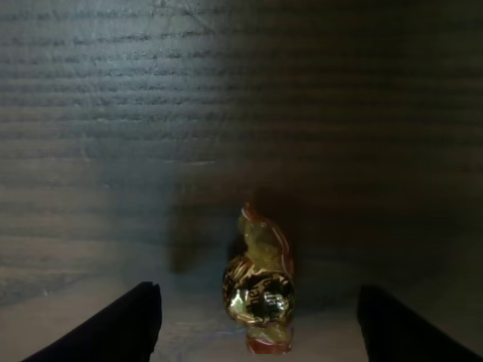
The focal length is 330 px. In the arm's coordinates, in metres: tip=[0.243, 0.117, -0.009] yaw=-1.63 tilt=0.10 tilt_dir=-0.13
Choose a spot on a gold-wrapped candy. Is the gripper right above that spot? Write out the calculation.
Gold-wrapped candy: at (260, 285)
Spot straight below the gripper: (264, 285)
Error right in the image ≈ -0.001 m
Error up in the image ≈ 0.005 m
Image right, in the arm's axes = (cos(yaw), sin(yaw)) = (cos(-1.63), sin(-1.63)) = (-0.059, -0.998)
Image up, in the arm's axes = (-sin(yaw), cos(yaw)) = (0.998, -0.059)
Move = error right × image right + error up × image up = -0.001 × (-0.059, -0.998) + 0.005 × (0.998, -0.059) = (0.005, 0.001) m
Goal = tip + move = (0.243, 0.117) + (0.005, 0.001) = (0.248, 0.118) m
Distance to move = √(0.005² + 0.001²) = 0.005 m
Lined up (within 0.02 m)? 0.005 < 0.02, so yes
